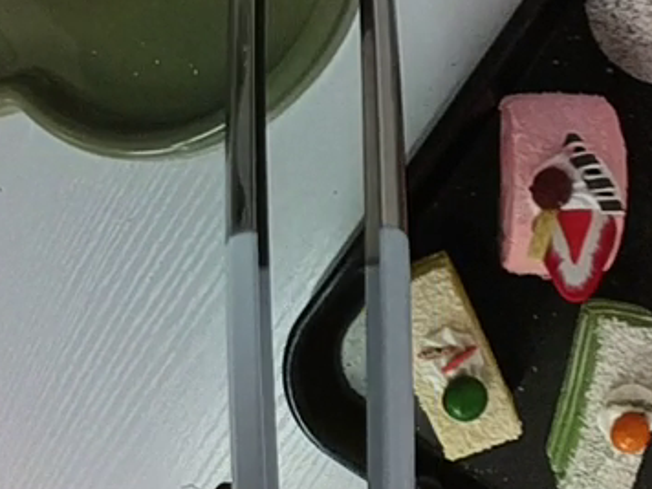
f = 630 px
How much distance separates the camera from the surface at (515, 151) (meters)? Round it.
I'd say 0.17 meters.
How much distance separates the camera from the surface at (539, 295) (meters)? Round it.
I'd say 0.22 meters.
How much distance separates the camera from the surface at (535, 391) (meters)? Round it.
I'd say 0.23 meters.
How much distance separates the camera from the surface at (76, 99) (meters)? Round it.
I'd say 0.23 meters.
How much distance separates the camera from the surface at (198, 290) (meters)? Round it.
I'd say 0.24 meters.
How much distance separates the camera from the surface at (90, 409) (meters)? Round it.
I'd say 0.26 meters.
